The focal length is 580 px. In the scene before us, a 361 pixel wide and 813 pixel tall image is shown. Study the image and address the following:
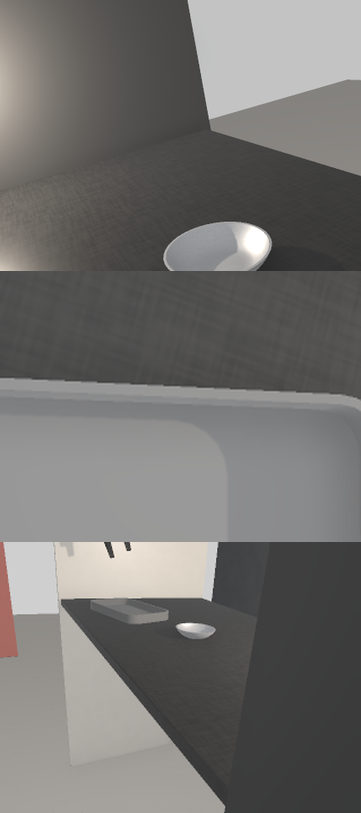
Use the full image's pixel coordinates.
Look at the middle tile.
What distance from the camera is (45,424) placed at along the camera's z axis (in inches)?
13.65

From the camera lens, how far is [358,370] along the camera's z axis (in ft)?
1.345

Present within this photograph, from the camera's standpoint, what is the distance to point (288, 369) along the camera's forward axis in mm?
396

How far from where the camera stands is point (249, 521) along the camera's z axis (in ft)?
1.221

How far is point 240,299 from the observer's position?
39.3 centimetres

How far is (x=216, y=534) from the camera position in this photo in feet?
1.198
